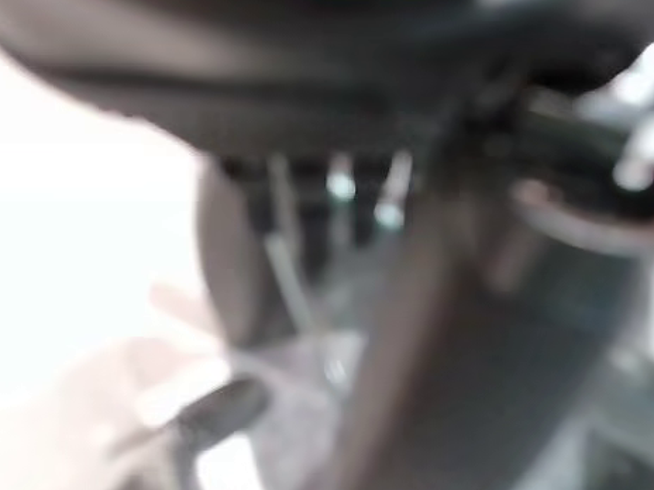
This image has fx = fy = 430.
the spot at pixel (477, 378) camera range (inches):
2.5
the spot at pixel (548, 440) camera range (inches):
2.6
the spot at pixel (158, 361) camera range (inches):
20.7
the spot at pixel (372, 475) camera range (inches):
3.4
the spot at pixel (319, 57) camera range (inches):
2.0
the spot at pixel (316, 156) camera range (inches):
3.0
